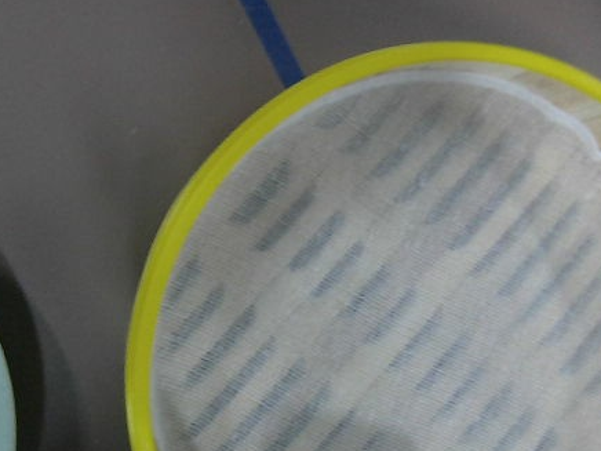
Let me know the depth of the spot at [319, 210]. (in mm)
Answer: Roughly 246 millimeters.
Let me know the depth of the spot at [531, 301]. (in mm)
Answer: Roughly 269 millimeters.
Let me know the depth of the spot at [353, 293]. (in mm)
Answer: Roughly 250 millimeters.
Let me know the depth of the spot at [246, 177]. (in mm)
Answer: Roughly 237 millimeters.
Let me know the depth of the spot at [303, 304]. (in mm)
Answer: Roughly 246 millimeters.
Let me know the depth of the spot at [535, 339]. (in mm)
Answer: Roughly 269 millimeters.
